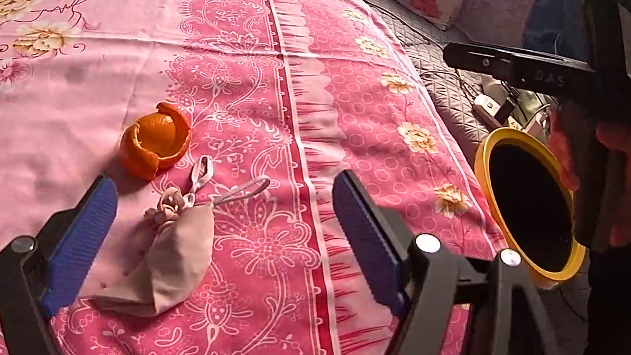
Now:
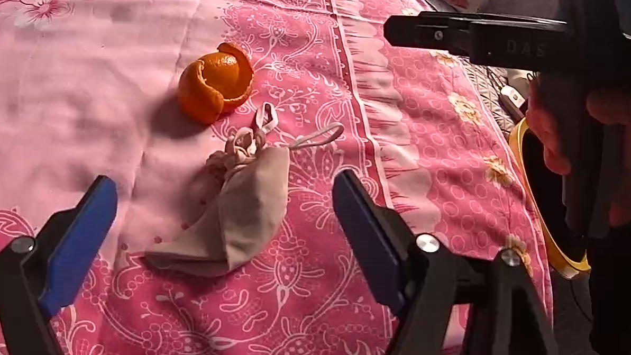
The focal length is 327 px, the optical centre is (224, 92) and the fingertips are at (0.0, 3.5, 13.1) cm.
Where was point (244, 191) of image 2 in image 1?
[166, 246]
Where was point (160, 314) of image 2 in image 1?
[106, 347]
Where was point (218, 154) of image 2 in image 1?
[150, 211]
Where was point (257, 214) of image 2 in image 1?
[179, 265]
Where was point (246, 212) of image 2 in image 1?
[169, 264]
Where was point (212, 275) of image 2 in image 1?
[148, 316]
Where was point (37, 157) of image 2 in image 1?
[4, 216]
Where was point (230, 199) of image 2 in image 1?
[155, 253]
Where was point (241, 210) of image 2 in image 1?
[166, 263]
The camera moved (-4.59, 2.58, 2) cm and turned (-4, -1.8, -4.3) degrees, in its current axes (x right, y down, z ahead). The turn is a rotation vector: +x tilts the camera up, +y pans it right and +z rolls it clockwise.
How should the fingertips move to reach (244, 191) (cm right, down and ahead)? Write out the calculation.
In image 1: (166, 246)
Lens distortion: too large to triangulate
Estimated depth ≈ 16.8 cm
Right of the camera = (x - centre x) · depth / focal length = (244 - 224) · 16.8 / 327 = 1.0 cm
Down from the camera = (y - centre y) · depth / focal length = (191 - 92) · 16.8 / 327 = 5.1 cm
From the fingertips = (right, down, depth) - fingertips = (1.0, 5.1, 16.8) - (0.0, 3.5, 13.1) = (1.0, 1.6, 3.7) cm
Between the fingers? no
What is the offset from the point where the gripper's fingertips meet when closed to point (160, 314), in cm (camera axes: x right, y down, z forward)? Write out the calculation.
In image 1: (106, 347)
Lens distortion: too large to triangulate
Estimated depth ≈ 13.9 cm
Right of the camera ≈ -3.3 cm
Down from the camera ≈ 11.6 cm
From the fingertips = (right, down, depth) - fingertips = (-3.3, 11.6, 13.9) - (0.0, 3.5, 13.1) = (-3.3, 8.1, 0.8) cm
Between the fingers? no
